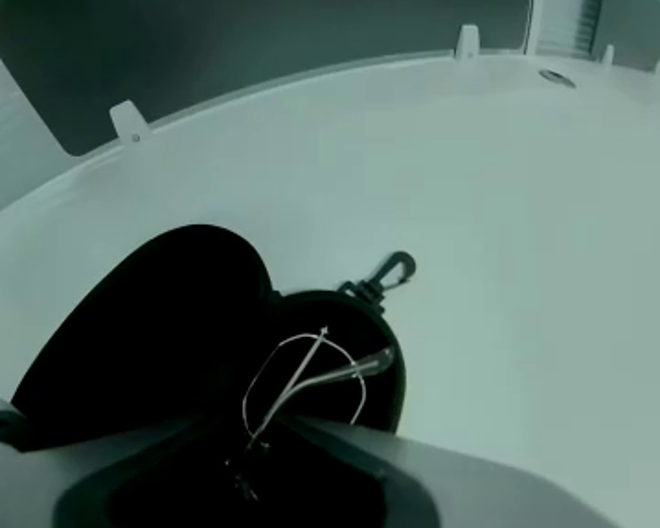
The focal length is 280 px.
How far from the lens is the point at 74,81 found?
0.206 metres

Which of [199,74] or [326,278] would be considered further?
[199,74]

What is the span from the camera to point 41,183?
0.866 feet

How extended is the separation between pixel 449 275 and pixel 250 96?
0.325m

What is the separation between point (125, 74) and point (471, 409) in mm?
437

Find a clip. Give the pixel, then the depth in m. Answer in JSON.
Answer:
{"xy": [396, 264], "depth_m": 0.176}

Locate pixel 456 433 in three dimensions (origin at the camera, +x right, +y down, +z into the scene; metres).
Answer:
(0.064, 0.077, 0.119)

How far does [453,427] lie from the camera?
0.121 metres

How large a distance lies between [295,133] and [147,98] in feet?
0.658

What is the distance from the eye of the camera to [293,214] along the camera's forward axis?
203mm

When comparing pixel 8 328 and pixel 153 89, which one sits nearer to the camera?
pixel 8 328

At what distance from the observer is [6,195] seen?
0.789 feet

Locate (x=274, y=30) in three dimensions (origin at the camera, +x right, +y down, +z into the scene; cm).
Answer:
(-4.8, -28.4, 28.1)

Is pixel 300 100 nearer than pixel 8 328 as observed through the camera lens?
No

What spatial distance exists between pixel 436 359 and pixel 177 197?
23.4 centimetres

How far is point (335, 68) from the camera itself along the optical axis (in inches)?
13.80

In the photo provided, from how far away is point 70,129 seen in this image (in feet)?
0.787

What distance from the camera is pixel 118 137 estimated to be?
0.283 m
